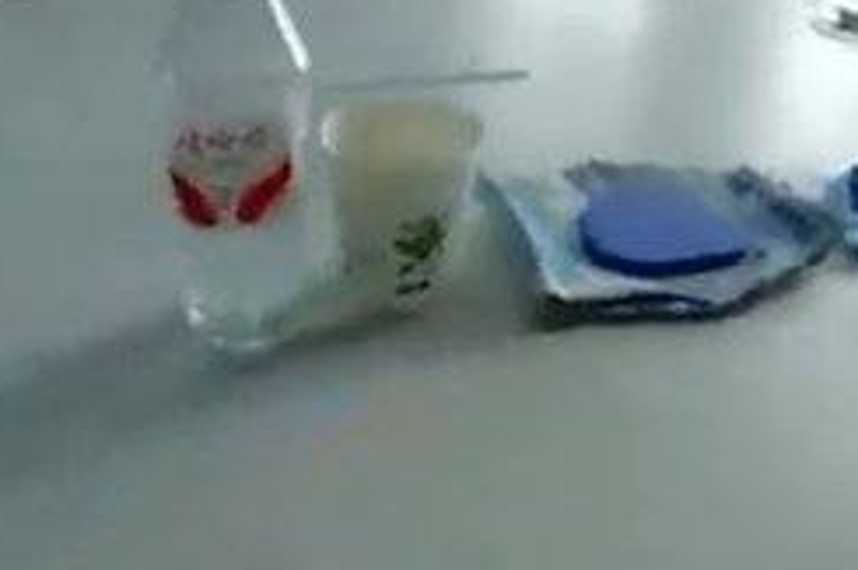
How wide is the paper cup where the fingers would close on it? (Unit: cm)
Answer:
5.3 cm
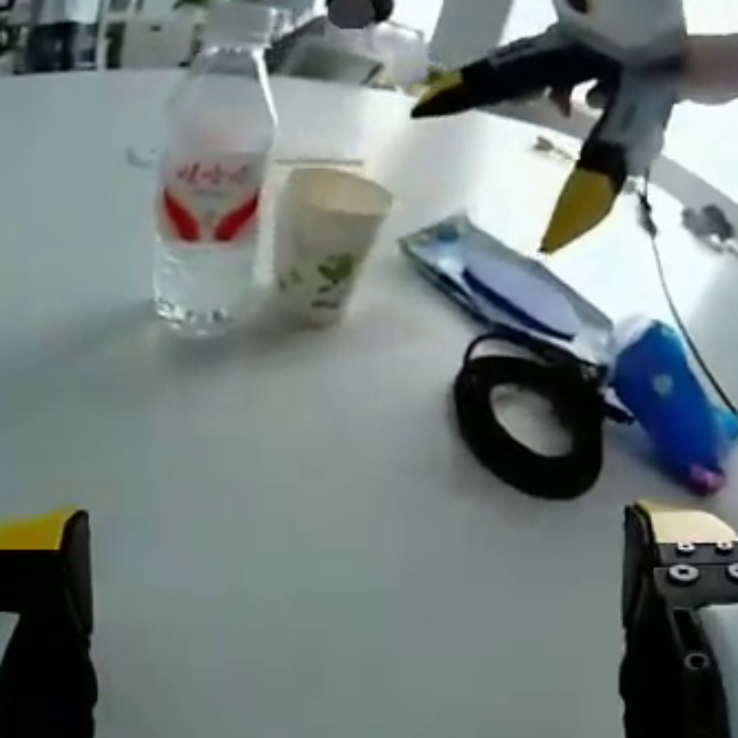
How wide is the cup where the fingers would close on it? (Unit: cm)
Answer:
5.5 cm
